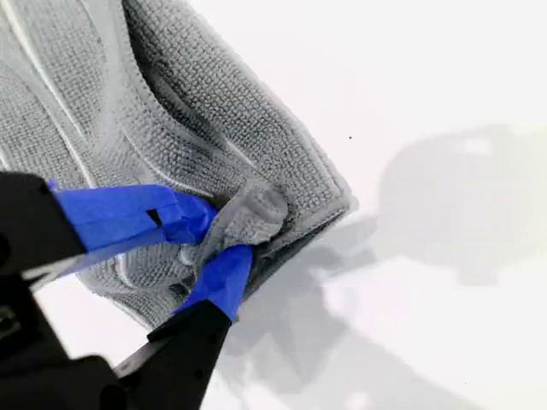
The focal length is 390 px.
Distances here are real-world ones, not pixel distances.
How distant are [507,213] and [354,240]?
5.1cm

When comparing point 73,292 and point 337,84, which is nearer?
point 337,84

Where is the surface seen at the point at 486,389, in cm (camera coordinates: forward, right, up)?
(14.9, 8.1, -7.1)

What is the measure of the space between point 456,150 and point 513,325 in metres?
0.07

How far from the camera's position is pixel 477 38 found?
11.3 centimetres

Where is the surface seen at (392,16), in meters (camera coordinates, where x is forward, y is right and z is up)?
(0.118, 0.035, 0.057)

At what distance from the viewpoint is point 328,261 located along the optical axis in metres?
0.15

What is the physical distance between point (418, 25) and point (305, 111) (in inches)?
1.70

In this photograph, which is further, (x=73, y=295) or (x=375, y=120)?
(x=73, y=295)

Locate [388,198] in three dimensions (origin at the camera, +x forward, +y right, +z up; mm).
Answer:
(138, 40, 2)

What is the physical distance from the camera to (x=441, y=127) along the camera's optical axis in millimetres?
125

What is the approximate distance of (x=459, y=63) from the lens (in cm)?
11.7

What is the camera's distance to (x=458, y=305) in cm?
14.4

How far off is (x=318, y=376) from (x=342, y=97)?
0.384 ft

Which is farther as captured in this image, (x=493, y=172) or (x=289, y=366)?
(x=289, y=366)

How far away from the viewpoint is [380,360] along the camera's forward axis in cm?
15.8

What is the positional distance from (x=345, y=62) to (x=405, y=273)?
79mm

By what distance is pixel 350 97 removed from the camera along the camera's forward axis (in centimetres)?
13.0

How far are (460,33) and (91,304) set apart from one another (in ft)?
0.66

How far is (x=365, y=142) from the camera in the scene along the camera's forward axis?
0.13m

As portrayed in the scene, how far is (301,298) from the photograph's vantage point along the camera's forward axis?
161 mm
